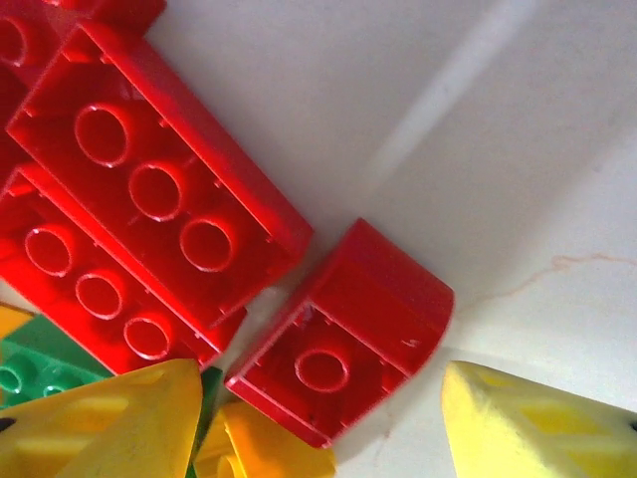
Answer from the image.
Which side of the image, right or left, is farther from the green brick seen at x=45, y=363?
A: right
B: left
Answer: A
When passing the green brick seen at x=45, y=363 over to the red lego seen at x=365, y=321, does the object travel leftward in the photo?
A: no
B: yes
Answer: A
